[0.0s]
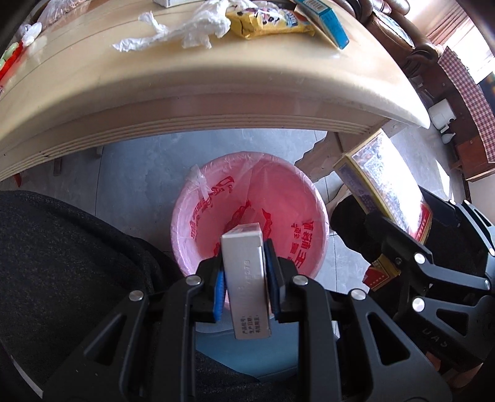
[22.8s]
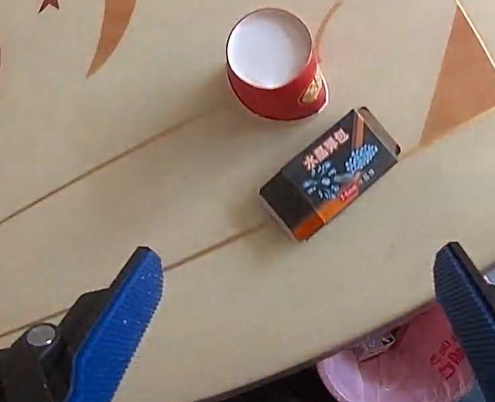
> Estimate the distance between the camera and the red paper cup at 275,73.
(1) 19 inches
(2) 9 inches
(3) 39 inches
2
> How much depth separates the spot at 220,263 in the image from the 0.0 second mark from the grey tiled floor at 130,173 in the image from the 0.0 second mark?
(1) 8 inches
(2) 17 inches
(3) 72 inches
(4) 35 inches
2
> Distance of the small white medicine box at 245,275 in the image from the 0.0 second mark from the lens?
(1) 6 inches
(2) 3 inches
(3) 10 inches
2
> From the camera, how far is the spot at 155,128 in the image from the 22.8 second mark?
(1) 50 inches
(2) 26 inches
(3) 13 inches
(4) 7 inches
3
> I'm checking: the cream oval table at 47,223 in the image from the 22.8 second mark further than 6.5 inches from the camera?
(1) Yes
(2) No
1
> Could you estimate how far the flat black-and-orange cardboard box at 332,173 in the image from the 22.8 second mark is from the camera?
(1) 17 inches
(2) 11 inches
2
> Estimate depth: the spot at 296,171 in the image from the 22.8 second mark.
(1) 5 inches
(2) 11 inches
2
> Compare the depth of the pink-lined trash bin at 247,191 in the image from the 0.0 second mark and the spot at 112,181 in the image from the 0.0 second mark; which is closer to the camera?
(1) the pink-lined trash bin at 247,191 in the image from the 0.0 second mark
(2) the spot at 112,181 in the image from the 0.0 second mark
1
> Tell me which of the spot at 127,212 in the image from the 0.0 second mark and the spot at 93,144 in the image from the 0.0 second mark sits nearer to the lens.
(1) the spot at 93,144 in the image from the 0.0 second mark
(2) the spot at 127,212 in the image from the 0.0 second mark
1
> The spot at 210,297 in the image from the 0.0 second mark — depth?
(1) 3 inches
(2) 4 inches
1
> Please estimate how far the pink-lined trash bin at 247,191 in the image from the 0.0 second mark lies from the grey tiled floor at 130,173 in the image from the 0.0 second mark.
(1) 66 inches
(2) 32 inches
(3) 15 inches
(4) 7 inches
3
